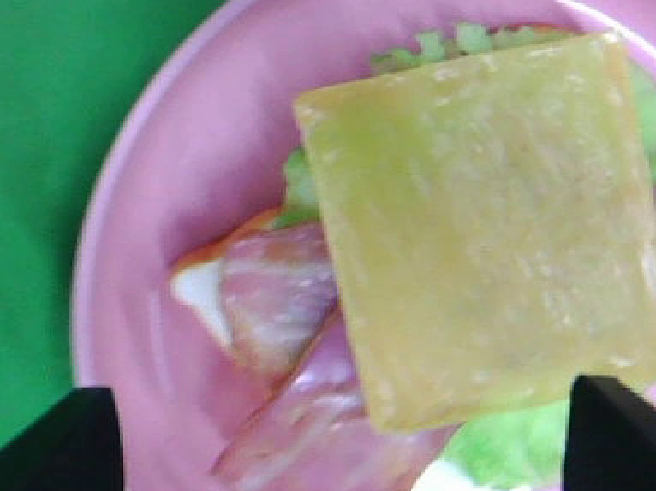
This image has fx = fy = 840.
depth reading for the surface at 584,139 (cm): 20.7
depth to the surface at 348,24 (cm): 21.8
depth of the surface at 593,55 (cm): 20.4
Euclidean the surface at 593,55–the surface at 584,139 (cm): 2.0
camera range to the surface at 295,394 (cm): 20.8
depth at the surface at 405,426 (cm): 21.1
